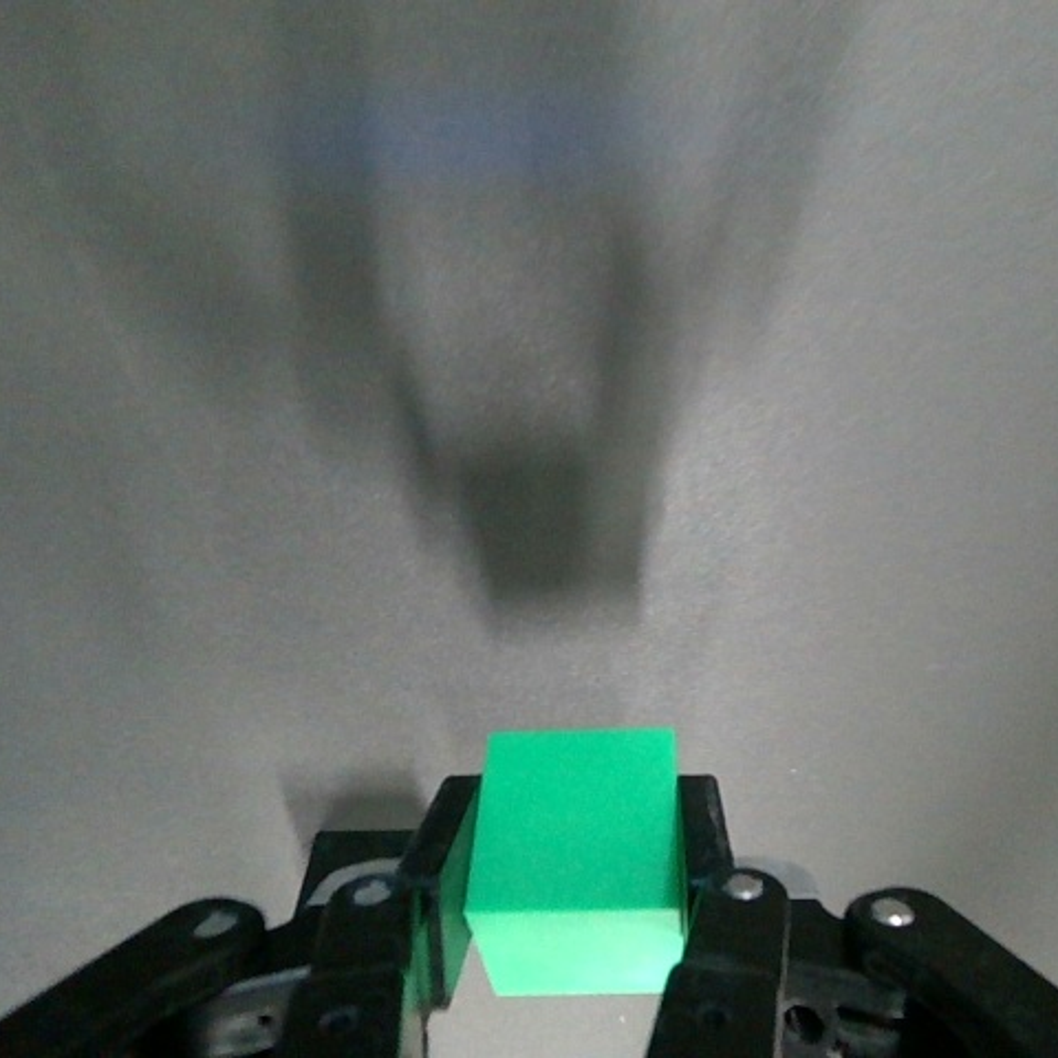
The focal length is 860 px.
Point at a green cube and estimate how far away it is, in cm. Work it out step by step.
Location: (576, 898)
Opposite edges: (575, 732), (575, 992)
Span in the image = 992 - 732 = 260 px
True span ≈ 4.2 cm
Distance from the camera = focal length * true span / span in the image = 860 * 4.2 / 260 = 13.9 cm
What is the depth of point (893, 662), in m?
0.21
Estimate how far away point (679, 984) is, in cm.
9.1
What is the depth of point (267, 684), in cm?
20.2
